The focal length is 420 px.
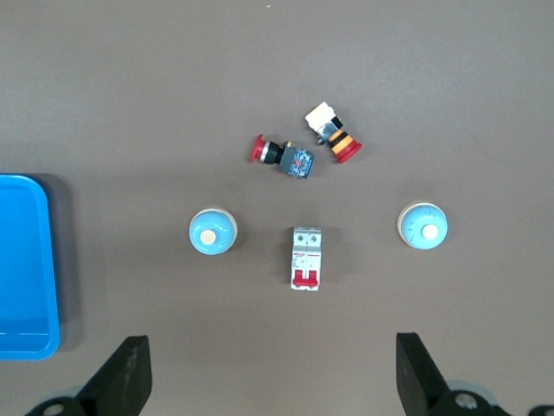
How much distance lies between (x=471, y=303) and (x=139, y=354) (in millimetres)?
549

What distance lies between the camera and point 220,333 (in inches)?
24.35

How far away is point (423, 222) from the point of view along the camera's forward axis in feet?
1.731

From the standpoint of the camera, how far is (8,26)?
1.812 ft

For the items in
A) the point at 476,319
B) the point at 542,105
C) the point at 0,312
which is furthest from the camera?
the point at 0,312

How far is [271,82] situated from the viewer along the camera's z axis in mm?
541

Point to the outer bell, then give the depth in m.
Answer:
(422, 226), 0.528 m

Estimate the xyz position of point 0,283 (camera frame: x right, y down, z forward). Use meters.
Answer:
(-0.395, 0.108, 0.622)

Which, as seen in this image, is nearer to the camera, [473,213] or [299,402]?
[473,213]

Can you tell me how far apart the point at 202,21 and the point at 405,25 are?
260 mm

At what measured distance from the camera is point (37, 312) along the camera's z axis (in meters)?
0.626

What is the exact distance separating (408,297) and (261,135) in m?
0.306

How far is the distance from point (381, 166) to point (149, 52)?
1.118 ft

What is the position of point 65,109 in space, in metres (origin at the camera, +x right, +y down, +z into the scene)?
(-0.283, -0.132, 0.569)

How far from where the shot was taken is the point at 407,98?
0.532 m

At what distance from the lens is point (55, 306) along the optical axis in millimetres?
595

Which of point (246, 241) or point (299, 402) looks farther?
point (299, 402)

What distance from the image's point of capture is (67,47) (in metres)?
0.552

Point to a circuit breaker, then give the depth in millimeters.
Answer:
(306, 258), 520 millimeters
